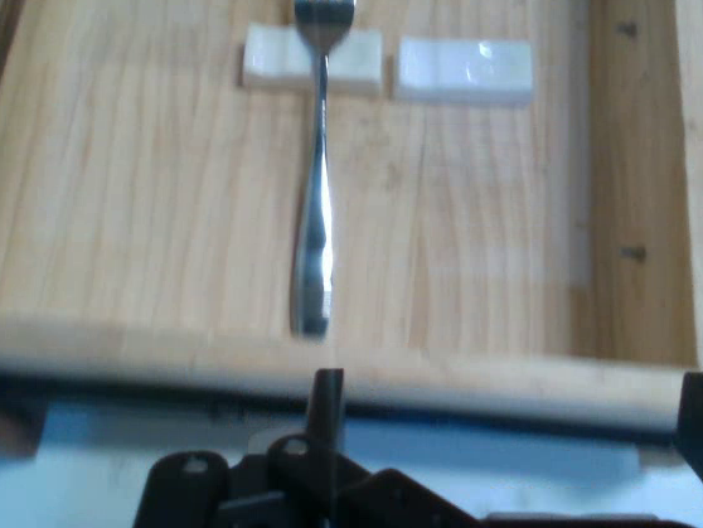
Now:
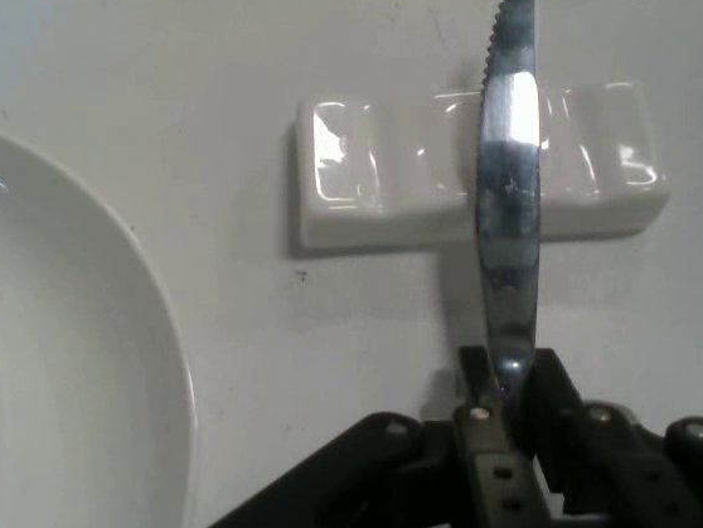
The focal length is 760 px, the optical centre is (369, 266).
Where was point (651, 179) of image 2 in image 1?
out of view
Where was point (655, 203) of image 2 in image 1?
out of view
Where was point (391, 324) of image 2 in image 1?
out of view
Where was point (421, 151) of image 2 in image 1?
out of view
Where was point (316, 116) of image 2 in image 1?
out of view
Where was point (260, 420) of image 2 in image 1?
out of view
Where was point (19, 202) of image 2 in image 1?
out of view
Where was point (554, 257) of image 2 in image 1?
out of view
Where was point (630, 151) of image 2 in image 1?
out of view
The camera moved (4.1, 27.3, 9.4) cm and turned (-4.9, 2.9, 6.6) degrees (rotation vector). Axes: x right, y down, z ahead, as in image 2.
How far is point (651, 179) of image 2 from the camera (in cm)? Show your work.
Same point in image 1: out of view, so can't triangulate
Depth ~ 21.1 cm
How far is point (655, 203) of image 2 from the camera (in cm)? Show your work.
Same point in image 1: out of view, so can't triangulate
Depth ~ 21.4 cm
